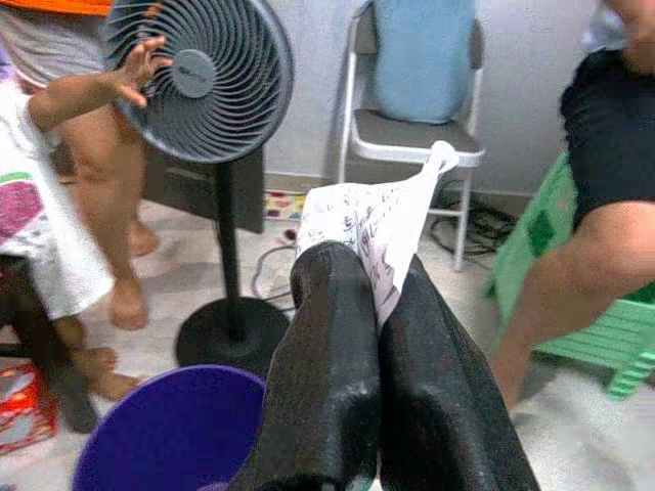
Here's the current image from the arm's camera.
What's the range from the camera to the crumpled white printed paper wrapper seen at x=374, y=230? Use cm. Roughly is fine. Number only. 8
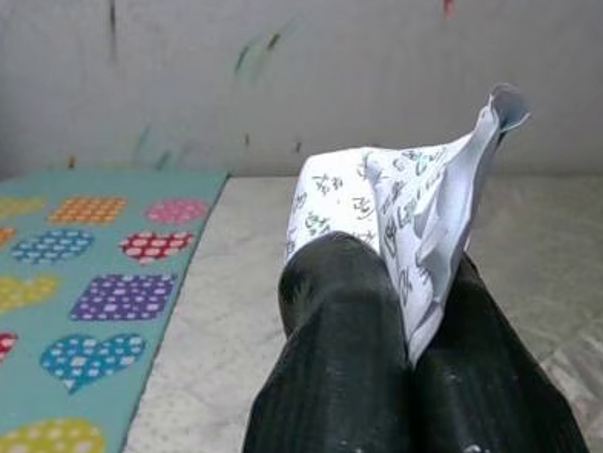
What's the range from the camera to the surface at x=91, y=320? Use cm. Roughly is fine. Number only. 89
